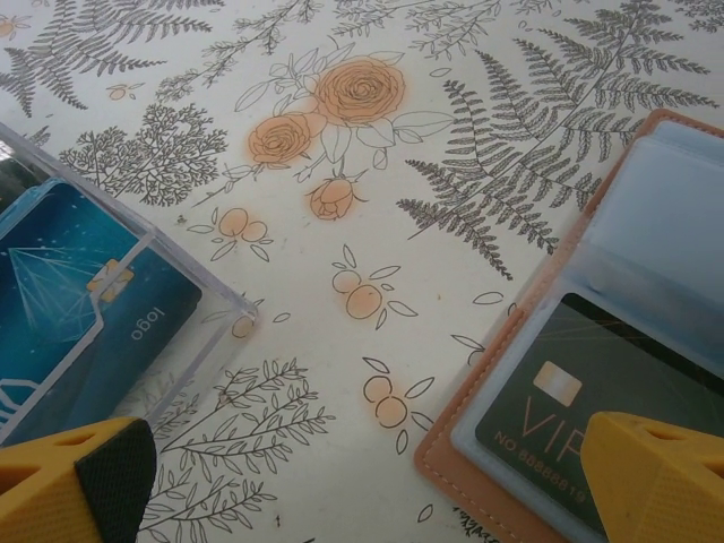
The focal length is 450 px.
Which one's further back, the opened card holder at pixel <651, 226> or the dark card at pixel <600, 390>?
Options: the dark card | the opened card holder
the opened card holder
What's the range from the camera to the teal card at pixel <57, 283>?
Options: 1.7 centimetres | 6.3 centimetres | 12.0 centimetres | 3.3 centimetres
12.0 centimetres
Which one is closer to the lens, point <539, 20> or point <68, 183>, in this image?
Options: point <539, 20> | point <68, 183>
point <68, 183>
